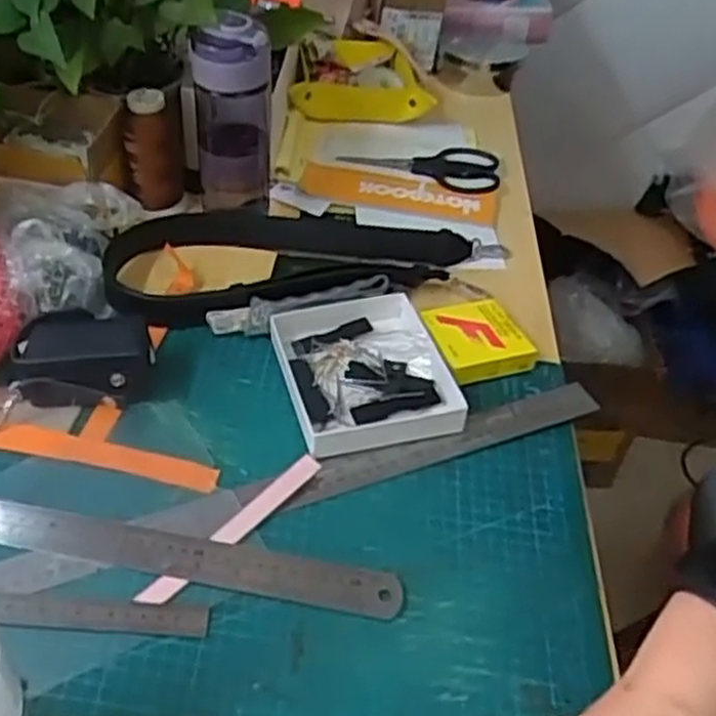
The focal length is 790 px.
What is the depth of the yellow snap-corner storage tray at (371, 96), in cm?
94.1
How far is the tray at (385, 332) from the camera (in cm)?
61.3
